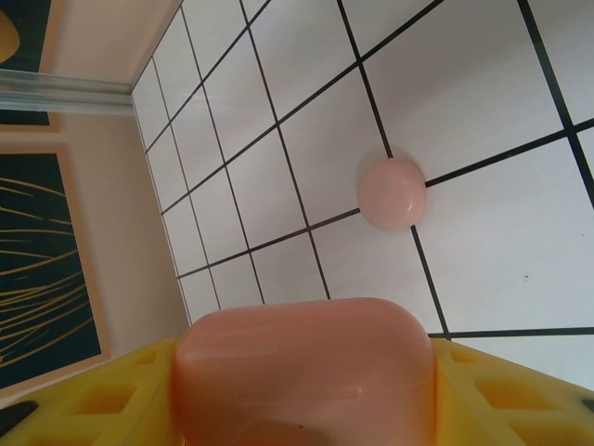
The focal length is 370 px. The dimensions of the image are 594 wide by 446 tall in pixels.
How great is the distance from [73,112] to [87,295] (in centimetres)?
28.9

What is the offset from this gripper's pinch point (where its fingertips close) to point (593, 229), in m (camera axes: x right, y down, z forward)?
(0.144, -0.033, 0.086)

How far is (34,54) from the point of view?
1.620 ft

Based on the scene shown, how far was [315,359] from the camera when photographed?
0.250 ft

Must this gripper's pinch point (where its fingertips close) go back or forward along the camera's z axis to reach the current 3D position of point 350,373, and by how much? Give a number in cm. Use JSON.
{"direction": "back", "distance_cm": 1.7}

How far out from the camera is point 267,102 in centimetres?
34.2

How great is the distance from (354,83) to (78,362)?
51.4 centimetres

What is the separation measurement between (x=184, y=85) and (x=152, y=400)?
0.45 meters

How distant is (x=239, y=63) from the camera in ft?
1.19

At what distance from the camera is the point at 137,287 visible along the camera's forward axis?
57.6 cm

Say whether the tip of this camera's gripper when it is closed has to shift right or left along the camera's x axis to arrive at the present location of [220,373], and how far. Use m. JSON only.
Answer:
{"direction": "left", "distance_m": 0.018}

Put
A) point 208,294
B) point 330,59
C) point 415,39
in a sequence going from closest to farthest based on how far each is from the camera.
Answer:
point 415,39
point 330,59
point 208,294

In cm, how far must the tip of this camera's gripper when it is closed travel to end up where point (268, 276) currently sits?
29.2

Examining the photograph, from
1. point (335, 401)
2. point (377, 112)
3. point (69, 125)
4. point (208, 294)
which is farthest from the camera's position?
point (69, 125)

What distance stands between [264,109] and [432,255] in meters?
0.20

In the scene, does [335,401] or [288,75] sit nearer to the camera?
[335,401]

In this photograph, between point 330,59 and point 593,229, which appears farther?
point 330,59

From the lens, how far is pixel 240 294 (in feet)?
1.41

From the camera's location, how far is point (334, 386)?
0.08m

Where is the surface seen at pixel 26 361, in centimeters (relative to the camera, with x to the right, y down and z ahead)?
(-35.3, 17.6, 47.3)

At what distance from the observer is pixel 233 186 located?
40.5 centimetres

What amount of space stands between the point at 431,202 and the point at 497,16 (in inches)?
4.26

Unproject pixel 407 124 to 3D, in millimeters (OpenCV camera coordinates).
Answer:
(74, -68, 242)

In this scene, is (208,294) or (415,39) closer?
(415,39)

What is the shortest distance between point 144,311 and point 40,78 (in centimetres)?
38.0

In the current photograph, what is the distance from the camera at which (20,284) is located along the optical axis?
0.49m

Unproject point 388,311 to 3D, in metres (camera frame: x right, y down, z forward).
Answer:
(0.021, 0.019, 0.082)
